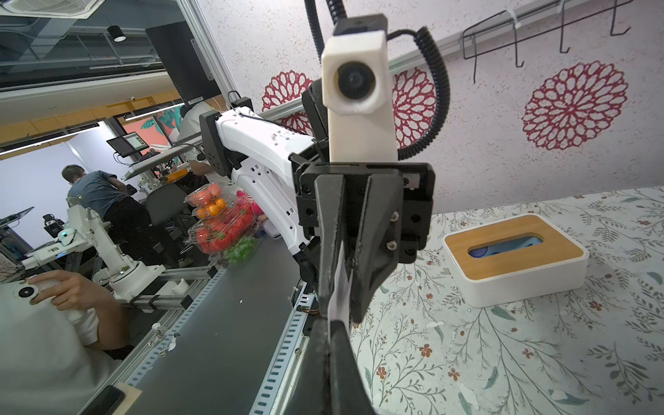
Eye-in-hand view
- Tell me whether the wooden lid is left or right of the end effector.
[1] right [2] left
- 1
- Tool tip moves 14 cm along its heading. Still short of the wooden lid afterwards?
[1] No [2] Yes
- 2
